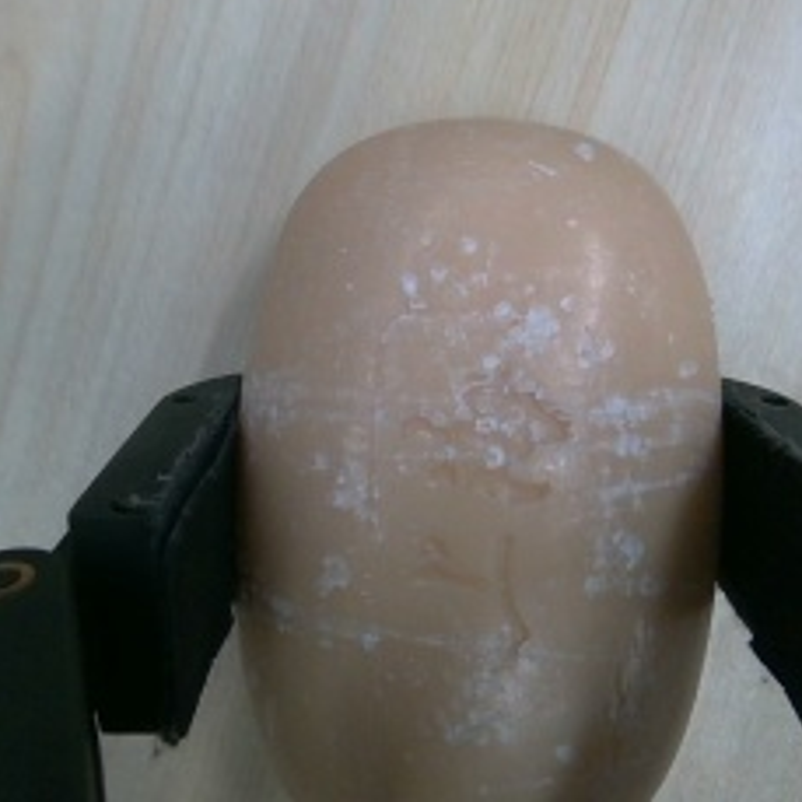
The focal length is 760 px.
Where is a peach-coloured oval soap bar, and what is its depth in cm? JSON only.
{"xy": [481, 379], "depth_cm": 7.4}
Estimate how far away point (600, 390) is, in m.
0.075
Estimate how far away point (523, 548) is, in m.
0.073
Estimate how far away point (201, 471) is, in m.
0.076
